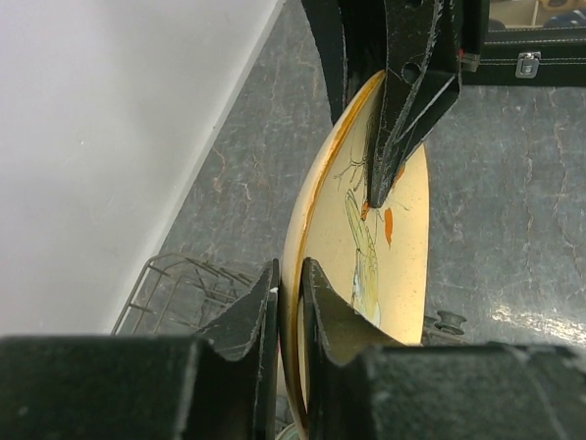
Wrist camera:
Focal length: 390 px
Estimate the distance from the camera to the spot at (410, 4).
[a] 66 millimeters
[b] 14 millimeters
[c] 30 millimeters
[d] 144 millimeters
[d] 144 millimeters
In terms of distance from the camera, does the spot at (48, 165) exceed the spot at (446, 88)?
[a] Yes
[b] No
[a] Yes
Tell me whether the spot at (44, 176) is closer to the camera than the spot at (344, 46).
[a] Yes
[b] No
[b] No
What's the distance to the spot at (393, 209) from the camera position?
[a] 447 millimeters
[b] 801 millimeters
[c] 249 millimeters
[c] 249 millimeters
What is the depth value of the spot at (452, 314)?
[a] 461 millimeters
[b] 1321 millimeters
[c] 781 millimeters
[a] 461 millimeters
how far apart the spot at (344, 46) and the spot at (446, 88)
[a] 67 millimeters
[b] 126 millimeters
[a] 67 millimeters
